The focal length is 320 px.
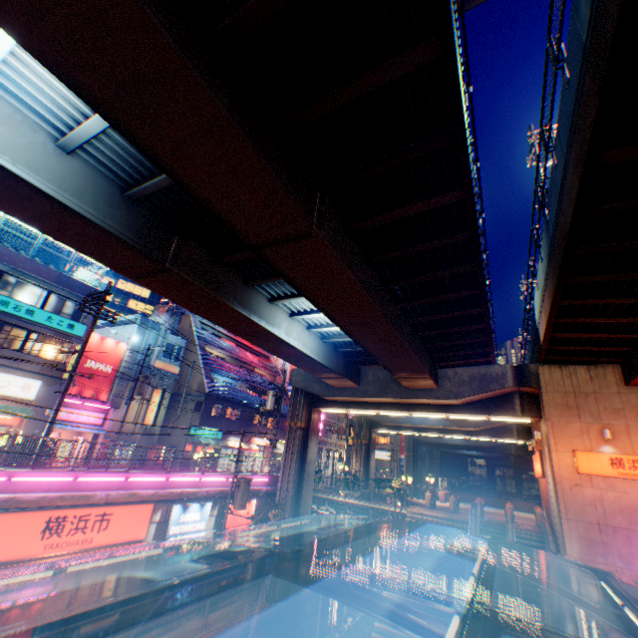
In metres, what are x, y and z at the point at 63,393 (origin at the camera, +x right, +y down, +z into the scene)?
(-11.60, 3.37, 14.47)

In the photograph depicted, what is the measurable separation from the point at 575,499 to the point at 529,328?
945 centimetres

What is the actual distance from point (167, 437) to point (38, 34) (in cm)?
3396

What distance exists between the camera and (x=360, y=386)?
23156 mm

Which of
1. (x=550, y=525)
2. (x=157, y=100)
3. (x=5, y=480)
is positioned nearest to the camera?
(x=157, y=100)

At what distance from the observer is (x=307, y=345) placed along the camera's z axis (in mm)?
17469

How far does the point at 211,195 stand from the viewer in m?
7.05

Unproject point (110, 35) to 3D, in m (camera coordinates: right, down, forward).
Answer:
(-2.88, -3.91, 4.40)

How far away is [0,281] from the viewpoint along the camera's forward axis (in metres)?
20.2

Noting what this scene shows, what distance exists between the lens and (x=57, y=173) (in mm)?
7809

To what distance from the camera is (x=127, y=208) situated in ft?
30.4

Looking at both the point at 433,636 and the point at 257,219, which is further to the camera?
the point at 257,219

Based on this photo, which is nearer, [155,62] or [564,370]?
[155,62]

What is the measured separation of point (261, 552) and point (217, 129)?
824cm

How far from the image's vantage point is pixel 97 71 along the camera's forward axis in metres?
4.86

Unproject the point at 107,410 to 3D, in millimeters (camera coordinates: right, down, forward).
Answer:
(-18002, 7752, 27109)

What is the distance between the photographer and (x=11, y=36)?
456 cm

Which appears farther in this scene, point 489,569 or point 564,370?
point 564,370

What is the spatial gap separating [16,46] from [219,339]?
3652 centimetres

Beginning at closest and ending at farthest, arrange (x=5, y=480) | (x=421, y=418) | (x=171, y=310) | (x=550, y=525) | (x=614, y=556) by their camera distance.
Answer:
1. (x=5, y=480)
2. (x=614, y=556)
3. (x=550, y=525)
4. (x=421, y=418)
5. (x=171, y=310)

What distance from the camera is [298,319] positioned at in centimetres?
1689

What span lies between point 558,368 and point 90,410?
33.3 m

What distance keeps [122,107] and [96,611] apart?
7132 mm
